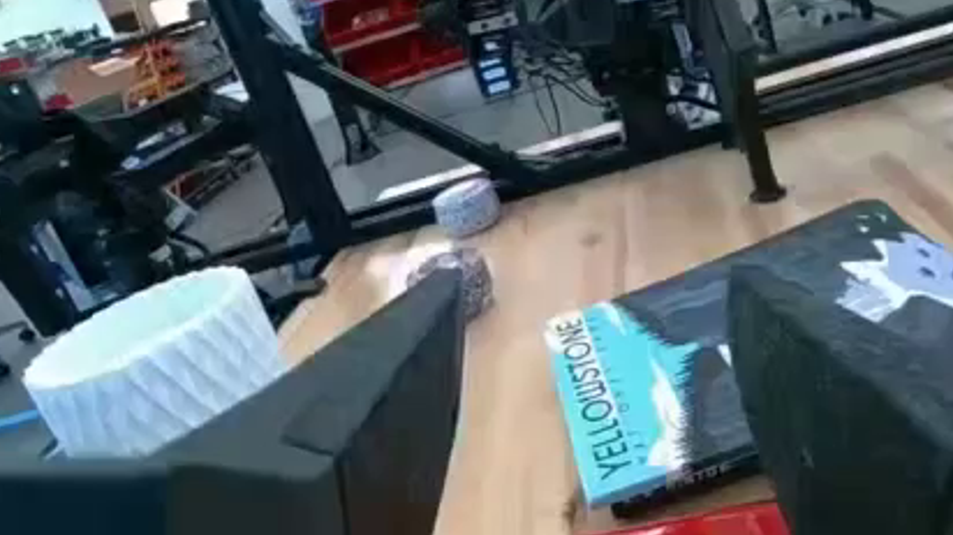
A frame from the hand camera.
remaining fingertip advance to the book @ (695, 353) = 231 mm
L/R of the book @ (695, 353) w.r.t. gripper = Right
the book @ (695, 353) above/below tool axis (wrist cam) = Down 165 mm
